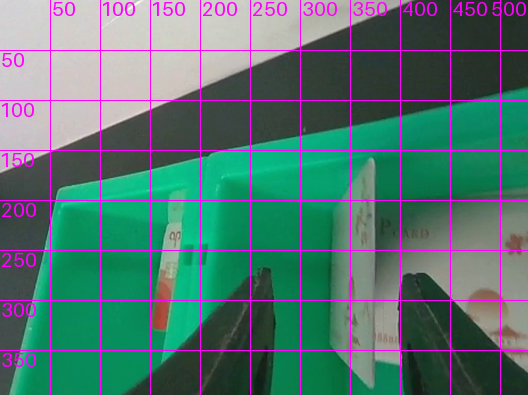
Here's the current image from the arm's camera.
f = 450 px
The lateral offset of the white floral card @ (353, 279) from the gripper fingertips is 0.6 cm to the right.
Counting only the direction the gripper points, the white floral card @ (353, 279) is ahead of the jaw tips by 3.1 cm.
